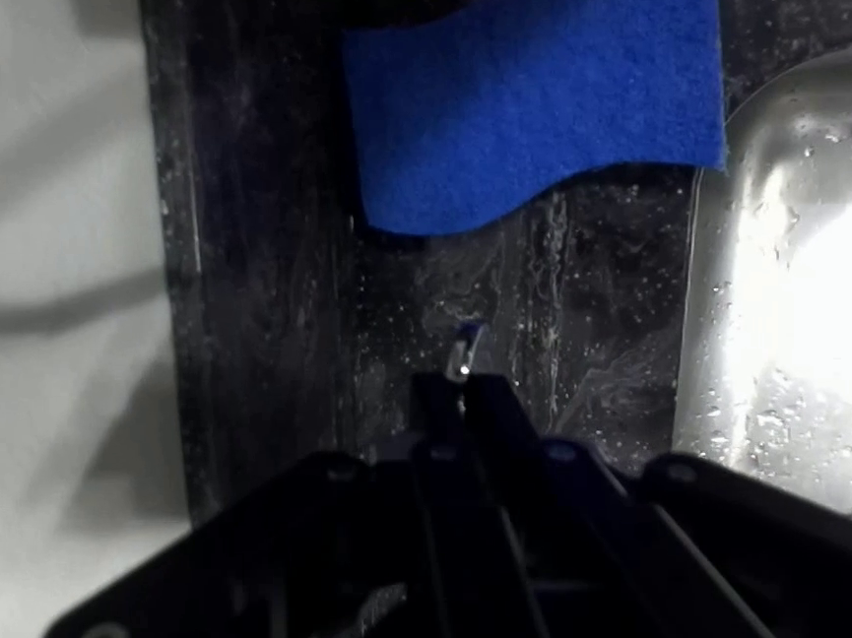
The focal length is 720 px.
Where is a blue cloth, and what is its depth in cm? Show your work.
Location: (551, 86)
Edges: (352, 126), (720, 76)
Size in pixels = sqrt((720 - 352)^2 + (126 - 76)^2) = 371 px
Actual size ≈ 11.1 cm
Distance = focal length * actual size / size in pixels = 720 * 11.1 / 371 = 21.5 cm
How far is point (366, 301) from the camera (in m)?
0.29
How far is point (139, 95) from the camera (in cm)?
18.3
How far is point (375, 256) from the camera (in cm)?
28.4
